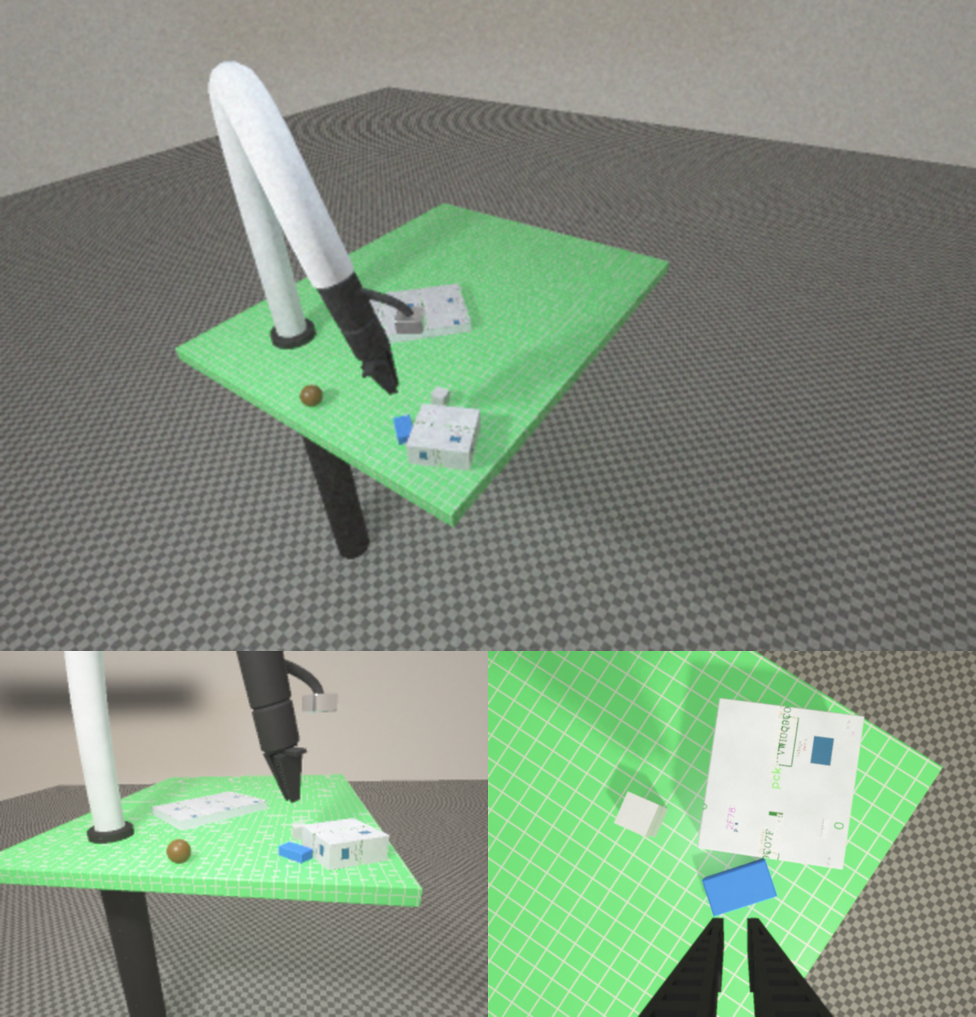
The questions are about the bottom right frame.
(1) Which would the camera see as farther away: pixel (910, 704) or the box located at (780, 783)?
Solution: Pixel (910, 704).
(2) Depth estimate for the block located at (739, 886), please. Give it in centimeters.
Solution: 19.5 centimeters or so.
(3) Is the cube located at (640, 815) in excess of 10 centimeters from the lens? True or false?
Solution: true
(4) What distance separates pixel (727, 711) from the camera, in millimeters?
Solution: It's about 173 millimeters away.
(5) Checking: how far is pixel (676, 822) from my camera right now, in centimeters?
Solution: The depth is 21.5 centimeters.
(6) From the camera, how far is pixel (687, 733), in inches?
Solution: Roughly 8.5 inches.
